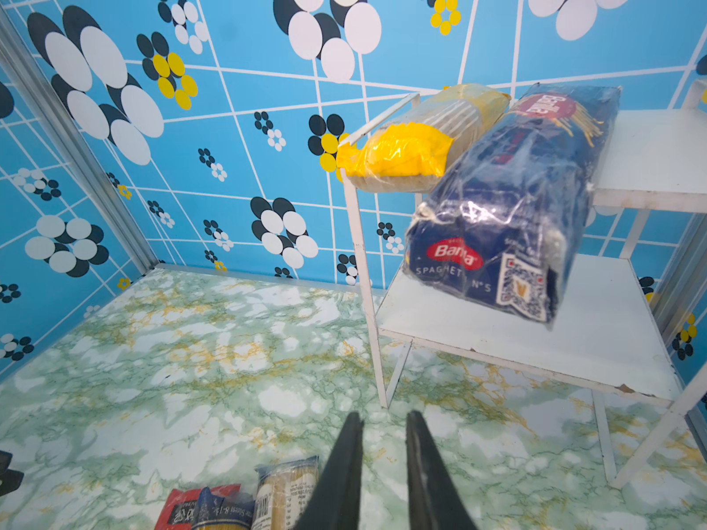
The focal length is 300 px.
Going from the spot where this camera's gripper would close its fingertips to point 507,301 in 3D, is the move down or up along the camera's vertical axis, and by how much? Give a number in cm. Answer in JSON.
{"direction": "up", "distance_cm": 3.5}

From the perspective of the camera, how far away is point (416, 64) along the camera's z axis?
0.41 metres

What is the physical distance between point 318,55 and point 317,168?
172 mm

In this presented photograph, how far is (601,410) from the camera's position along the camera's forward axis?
37.3 cm

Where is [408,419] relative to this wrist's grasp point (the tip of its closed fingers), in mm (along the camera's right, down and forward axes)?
(7, -6, -10)

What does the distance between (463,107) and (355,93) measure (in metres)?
0.29

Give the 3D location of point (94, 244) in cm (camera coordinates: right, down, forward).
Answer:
(-63.9, -4.9, 80.8)

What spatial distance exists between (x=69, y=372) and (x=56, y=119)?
496 mm

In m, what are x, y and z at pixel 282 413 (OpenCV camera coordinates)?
(-0.103, 0.210, 0.465)

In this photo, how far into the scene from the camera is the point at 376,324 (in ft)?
1.14

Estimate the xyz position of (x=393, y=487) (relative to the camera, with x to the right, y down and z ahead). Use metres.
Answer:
(0.009, 0.043, 0.061)

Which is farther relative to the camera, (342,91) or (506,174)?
(342,91)

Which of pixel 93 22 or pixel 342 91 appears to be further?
pixel 93 22

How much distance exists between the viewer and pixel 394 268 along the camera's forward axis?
2.079 feet

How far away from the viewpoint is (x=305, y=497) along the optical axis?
0.08 m

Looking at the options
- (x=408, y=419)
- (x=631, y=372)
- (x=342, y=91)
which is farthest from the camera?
(x=342, y=91)

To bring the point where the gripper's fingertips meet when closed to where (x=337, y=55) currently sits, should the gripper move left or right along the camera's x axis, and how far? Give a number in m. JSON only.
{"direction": "left", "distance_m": 0.031}

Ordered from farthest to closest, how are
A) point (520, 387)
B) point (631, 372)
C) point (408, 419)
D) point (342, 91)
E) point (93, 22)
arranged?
point (93, 22) > point (342, 91) > point (520, 387) > point (631, 372) > point (408, 419)

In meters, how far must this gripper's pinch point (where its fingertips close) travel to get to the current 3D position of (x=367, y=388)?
0.40

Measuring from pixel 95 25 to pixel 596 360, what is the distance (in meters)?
0.89

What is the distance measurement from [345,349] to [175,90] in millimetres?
552

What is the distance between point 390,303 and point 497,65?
331 mm

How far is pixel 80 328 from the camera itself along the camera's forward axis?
71.3 cm

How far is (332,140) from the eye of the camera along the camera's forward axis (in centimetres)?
52.6

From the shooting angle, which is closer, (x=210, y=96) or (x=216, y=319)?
(x=210, y=96)

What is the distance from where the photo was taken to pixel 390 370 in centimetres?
48.6

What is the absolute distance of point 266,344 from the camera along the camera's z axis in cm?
57.9
